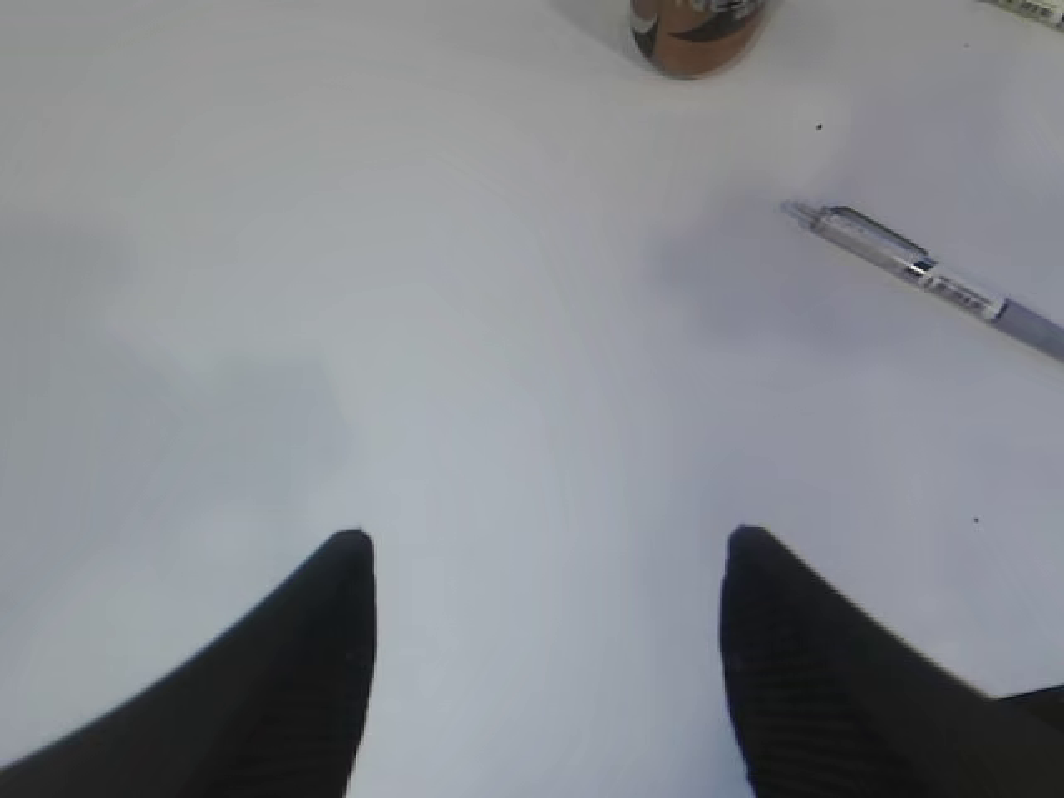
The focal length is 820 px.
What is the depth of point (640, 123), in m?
0.37
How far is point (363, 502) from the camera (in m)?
0.35
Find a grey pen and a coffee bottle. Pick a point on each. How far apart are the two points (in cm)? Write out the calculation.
Grey pen: pixel (848, 228), depth ~ 34.8 cm
Coffee bottle: pixel (689, 37), depth ~ 33.5 cm
Difference in the image plane ~ 10.3 cm
Depth difference = 34.8 - 33.5 = 1.3 cm
Total distance = sqrt(difference in the image plane**2 + depth difference**2) = sqrt(10.3**2 + 1.3**2) = 10.4 cm
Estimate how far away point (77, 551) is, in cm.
35.3
